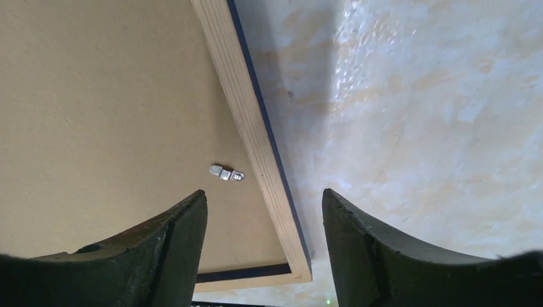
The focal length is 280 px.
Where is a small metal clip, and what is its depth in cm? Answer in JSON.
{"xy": [226, 175], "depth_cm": 18.8}
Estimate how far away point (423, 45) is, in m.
0.141
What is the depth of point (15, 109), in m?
0.168
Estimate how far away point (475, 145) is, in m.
0.174
